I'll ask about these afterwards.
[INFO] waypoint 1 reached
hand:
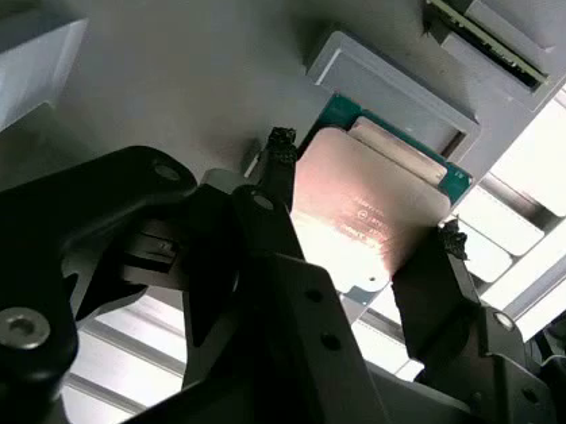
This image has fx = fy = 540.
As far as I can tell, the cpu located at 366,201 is 143 mm from the camera.
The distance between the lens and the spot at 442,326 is 126 mm.
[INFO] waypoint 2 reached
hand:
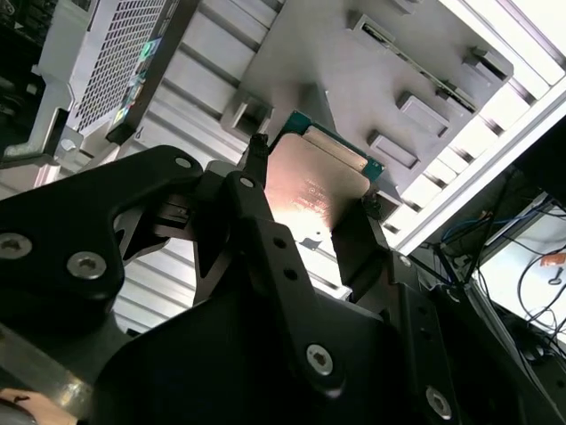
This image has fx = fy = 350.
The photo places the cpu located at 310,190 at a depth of 145 mm.
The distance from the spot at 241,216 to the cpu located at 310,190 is 58 mm.
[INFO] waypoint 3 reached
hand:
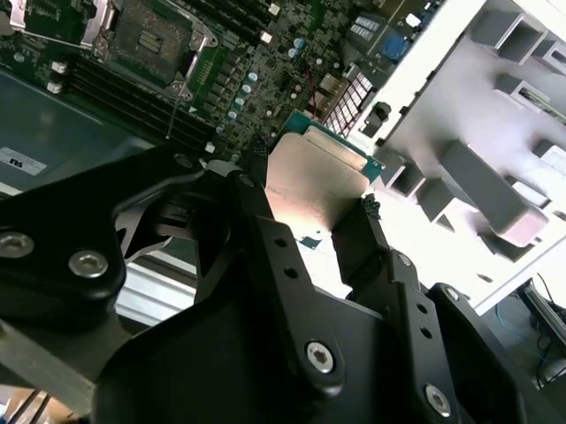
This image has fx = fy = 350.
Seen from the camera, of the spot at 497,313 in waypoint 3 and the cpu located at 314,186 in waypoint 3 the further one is the spot at 497,313 in waypoint 3.
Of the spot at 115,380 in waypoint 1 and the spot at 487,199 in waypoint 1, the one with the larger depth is the spot at 115,380 in waypoint 1.
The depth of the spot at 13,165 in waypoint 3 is 243 mm.
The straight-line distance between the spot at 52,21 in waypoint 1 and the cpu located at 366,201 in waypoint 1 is 109 mm.
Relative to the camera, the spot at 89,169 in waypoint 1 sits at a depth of 100 mm.
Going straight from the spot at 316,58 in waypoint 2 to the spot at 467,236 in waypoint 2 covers 1320 mm.
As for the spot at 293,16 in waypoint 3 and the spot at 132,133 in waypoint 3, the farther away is the spot at 132,133 in waypoint 3.
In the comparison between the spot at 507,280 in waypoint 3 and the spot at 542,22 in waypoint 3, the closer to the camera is the spot at 542,22 in waypoint 3.
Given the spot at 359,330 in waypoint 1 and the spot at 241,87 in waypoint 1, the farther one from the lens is the spot at 359,330 in waypoint 1.
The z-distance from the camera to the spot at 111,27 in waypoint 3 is 296 mm.
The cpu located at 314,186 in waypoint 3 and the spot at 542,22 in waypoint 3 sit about 312 mm from each other.
